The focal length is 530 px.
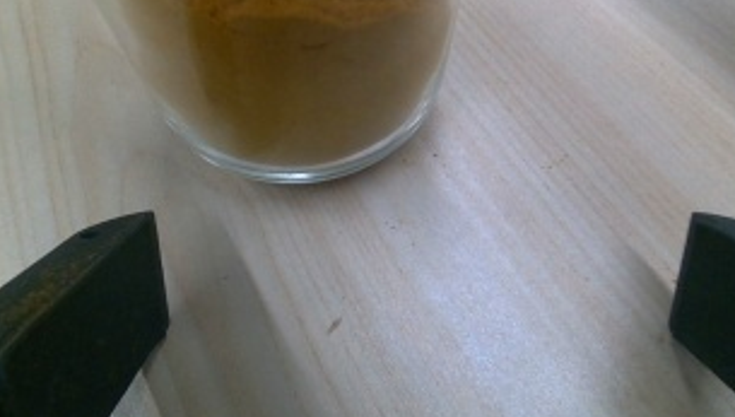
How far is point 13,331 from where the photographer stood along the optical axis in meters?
0.06

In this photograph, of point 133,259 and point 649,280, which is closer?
point 133,259

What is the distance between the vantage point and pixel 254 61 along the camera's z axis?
103 millimetres

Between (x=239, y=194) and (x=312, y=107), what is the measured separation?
0.04m

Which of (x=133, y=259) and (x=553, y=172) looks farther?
(x=553, y=172)

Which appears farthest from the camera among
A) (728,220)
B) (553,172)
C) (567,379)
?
(553,172)

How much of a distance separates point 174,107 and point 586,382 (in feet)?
0.38

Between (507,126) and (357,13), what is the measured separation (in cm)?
6.7

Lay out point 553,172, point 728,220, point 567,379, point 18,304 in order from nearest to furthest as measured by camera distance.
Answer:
1. point 18,304
2. point 728,220
3. point 567,379
4. point 553,172

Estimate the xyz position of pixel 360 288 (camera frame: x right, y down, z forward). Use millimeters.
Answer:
(-2, 19, 129)

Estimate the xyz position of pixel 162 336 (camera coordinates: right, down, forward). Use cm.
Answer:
(-4.4, 2.7, 11.3)

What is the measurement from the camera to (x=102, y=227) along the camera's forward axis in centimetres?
8.5

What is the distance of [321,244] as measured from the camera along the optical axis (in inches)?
5.30

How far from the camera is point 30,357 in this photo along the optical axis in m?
0.06

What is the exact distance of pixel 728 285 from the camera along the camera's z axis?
0.08 m

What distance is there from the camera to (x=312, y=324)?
12.6 centimetres

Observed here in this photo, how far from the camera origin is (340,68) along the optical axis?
0.354 feet

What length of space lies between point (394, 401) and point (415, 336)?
0.01m

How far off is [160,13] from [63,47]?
91mm

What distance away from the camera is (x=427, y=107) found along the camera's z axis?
144 millimetres

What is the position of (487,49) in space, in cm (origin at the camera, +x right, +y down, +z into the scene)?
(3.7, -4.9, 16.1)

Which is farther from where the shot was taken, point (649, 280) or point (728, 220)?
point (649, 280)

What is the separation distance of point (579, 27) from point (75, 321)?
6.28 inches
